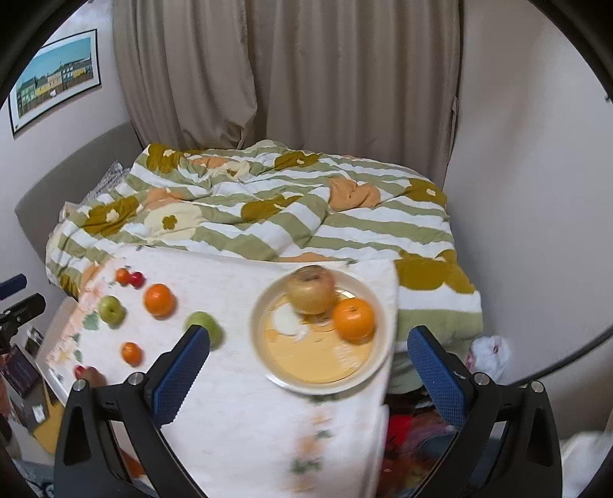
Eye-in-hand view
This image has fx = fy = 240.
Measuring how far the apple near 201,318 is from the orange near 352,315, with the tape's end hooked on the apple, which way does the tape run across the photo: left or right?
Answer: Right.
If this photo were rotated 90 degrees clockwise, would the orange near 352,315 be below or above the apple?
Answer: Below.
